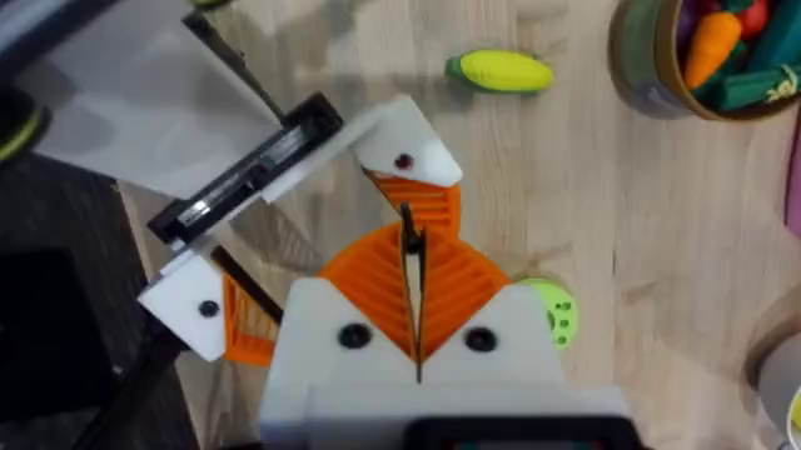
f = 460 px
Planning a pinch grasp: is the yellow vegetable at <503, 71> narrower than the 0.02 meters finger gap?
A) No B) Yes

A)

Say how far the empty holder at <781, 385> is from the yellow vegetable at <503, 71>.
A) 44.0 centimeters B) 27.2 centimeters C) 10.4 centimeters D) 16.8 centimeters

A)

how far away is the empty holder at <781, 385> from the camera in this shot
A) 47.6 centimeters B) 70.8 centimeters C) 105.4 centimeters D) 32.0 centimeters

A)

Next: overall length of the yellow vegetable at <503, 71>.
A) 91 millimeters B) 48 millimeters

A)

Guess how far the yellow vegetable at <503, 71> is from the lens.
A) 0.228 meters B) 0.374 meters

B)

